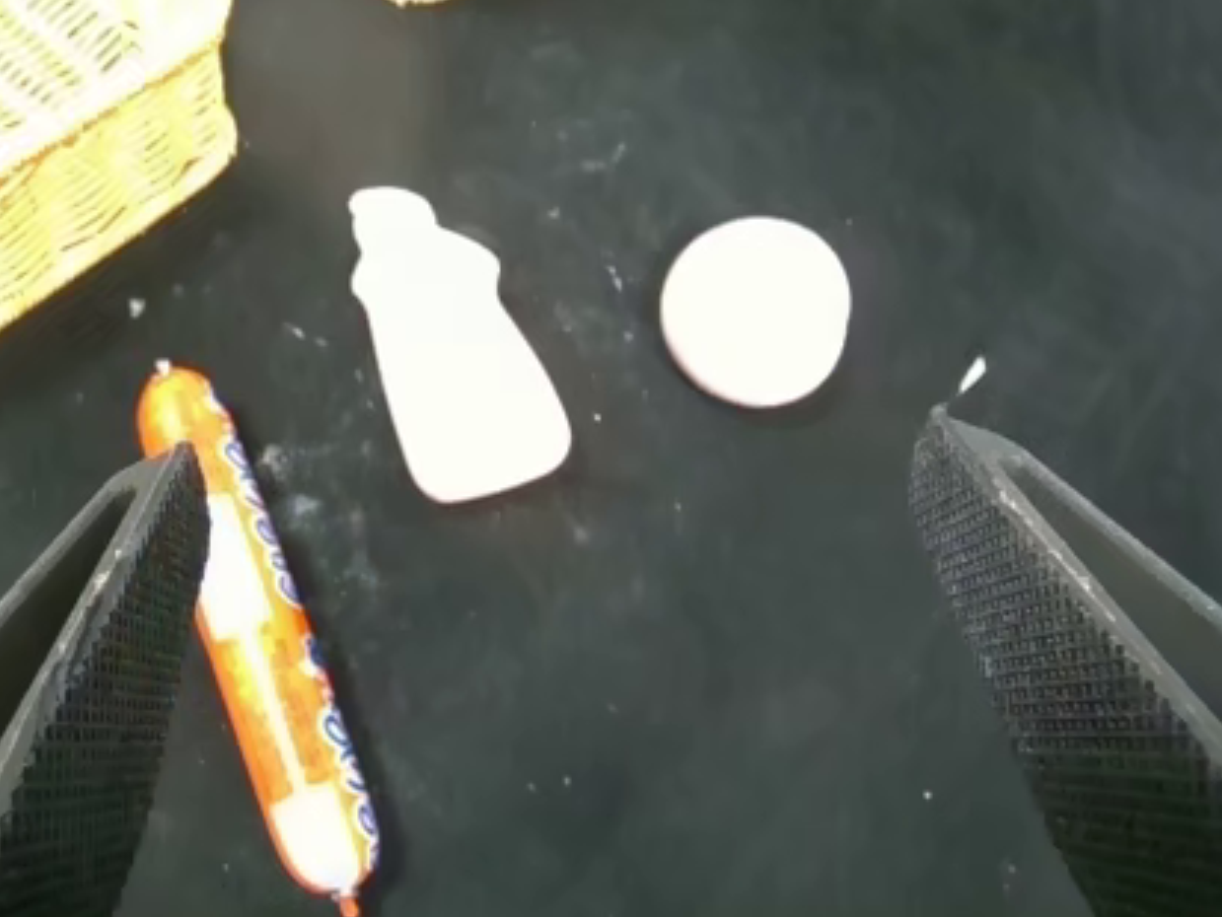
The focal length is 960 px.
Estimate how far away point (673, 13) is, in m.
0.431
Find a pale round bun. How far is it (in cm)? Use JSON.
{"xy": [753, 306], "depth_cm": 33.8}
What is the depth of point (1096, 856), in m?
0.089
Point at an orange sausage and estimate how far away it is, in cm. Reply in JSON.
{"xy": [252, 625], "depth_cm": 27.3}
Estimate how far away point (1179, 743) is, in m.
0.077
